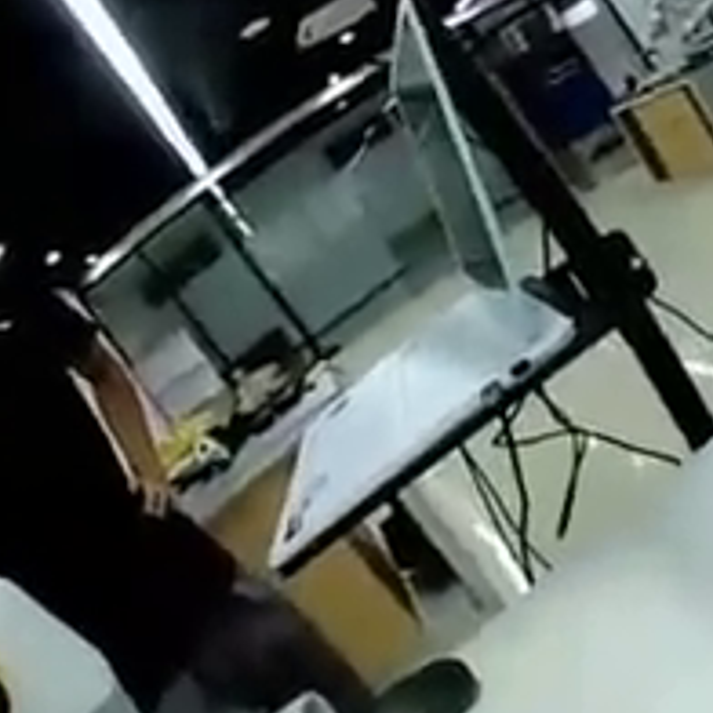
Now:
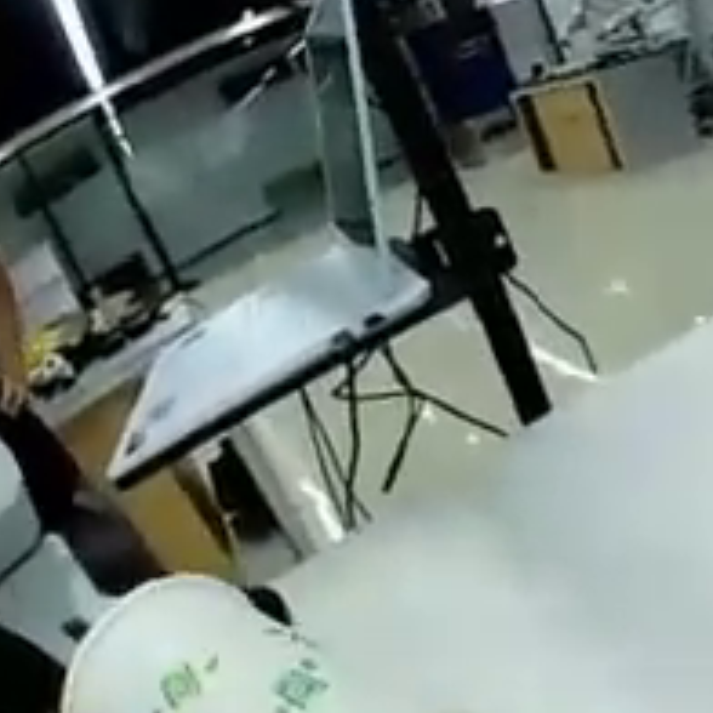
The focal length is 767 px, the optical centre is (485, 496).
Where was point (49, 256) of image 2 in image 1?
[186, 343]
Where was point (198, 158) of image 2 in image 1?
[315, 225]
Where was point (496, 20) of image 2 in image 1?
[578, 40]
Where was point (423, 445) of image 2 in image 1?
[593, 481]
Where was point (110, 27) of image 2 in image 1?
[198, 112]
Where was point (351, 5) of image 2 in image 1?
[430, 51]
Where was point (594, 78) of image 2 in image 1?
[688, 80]
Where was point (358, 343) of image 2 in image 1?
[509, 393]
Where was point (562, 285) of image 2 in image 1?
[702, 294]
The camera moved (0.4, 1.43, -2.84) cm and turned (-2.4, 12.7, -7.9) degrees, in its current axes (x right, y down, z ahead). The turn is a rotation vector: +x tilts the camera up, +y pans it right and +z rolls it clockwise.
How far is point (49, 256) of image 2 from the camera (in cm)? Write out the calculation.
In image 1: (186, 343)
Lens distortion: too large to triangulate
Depth ≈ 480.9 cm
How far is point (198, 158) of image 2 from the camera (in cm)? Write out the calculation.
In image 1: (315, 225)
Lens distortion: too large to triangulate
Depth ≈ 505.5 cm
